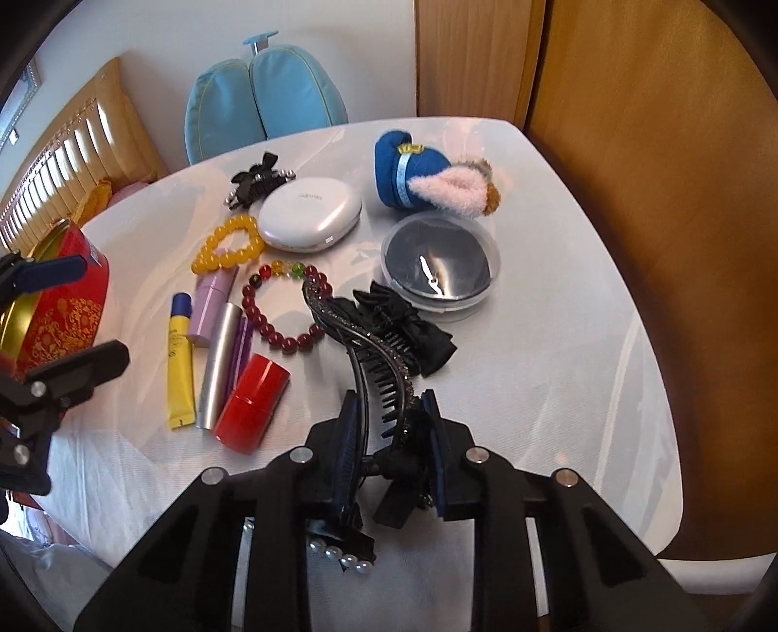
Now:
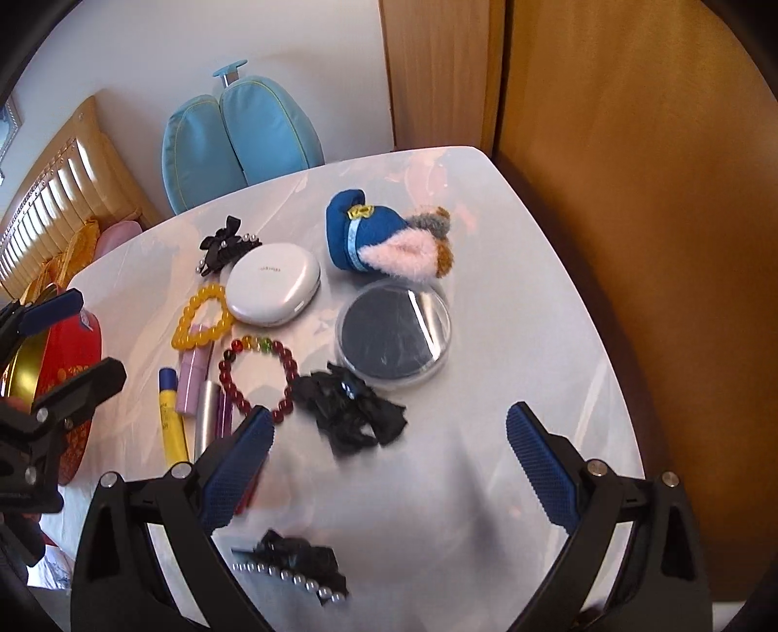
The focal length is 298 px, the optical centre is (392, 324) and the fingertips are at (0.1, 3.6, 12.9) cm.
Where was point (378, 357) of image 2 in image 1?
[426, 278]
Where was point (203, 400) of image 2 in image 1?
[220, 324]
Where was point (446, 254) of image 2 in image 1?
[495, 192]
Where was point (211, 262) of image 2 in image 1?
[242, 195]
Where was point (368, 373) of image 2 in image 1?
[416, 292]
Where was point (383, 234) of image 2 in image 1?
[434, 168]
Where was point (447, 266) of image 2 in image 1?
[495, 203]
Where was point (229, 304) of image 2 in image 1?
[261, 230]
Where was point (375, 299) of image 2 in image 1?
[422, 228]
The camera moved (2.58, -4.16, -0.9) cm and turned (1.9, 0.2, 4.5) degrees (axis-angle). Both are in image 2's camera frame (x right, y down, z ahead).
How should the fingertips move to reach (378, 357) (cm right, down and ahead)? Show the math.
Same point in image 1: (426, 278)
Lens distortion: small
With the camera's turn undone = (426, 278) rotated by (-1.9, -0.2, -4.5) degrees = (421, 286)
Disparity in y = 286 − 357 = -71 px
Pixels from centre = 286 − 324 = -38 px
Depth = (focal length × move down − pixels from centre × move ahead) / disparity = (298 × (-4.16) − (-38) × (-0.9)) / (-71) = (-1239.68 − 34.2) / (-71) = -1273.88 / (-71) = 17.9 cm
Right of the camera = (x − centre x) × depth / focal length = (378 − 392) × 17.9 / 298 = -0.8 cm
Down from the camera = (y − centre y) × depth / focal length = (357 − 324) × 17.9 / 298 = 2.0 cm
Offset = (right, down, depth) − fingertips = (-0.8, 2.0, 17.9) − (0.1, 3.6, 12.9) = (-0.9, -1.6, 5.0) cm
If I closed now, would that point be between the fingertips? no
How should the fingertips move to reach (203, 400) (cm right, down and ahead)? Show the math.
Same point in image 1: (220, 324)
Lens distortion: too large to triangulate
Depth by eye ≈ 18.0 cm
Right of the camera ≈ -13.8 cm
Down from the camera ≈ 5.6 cm
Offset = (right, down, depth) − fingertips = (-13.8, 5.6, 18.0) − (0.1, 3.6, 12.9) = (-13.9, 2.0, 5.1) cm
If I closed now, would that point be between the fingertips? no
